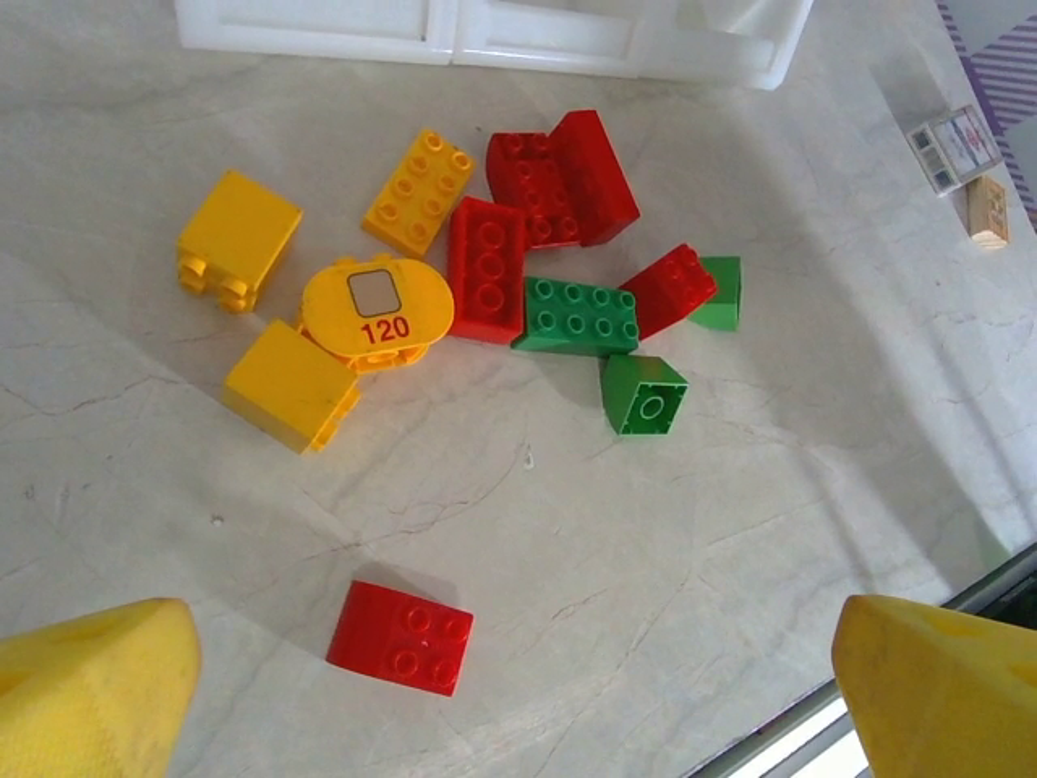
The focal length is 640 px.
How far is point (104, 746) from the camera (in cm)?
7.3
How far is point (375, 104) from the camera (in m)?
0.316
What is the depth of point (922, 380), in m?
0.456
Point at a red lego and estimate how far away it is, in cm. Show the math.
Pixel: (401, 639)
Opposite edges: (339, 620), (463, 657)
Apparent size = sqrt((463 - 339)^2 + (657 - 620)^2) = 129 px
Physical size ≈ 5.0 cm
Depth = focal length * physical size / apparent size = 640 * 5.0 / 129 = 24.8 cm
